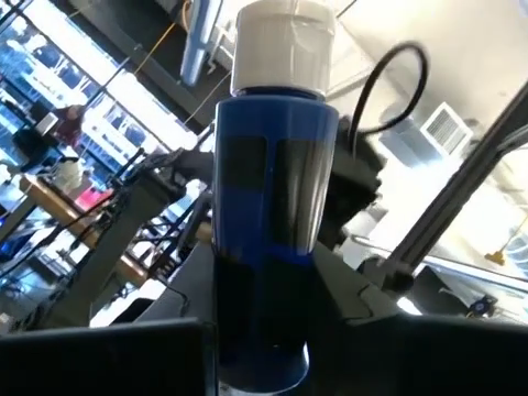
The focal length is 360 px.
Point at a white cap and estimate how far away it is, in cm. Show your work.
Position in the image: (284, 44)
Opposite edges: (234, 45), (331, 50)
Apparent size = sqrt((331 - 234)^2 + (50 - 45)^2) = 97 px
Physical size: about 2.4 cm
Distance from the camera = focal length * physical size / apparent size = 360 * 2.4 / 97 = 8.9 cm
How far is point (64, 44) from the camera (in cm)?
370.9
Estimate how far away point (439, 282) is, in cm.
496.6
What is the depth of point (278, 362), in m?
0.090
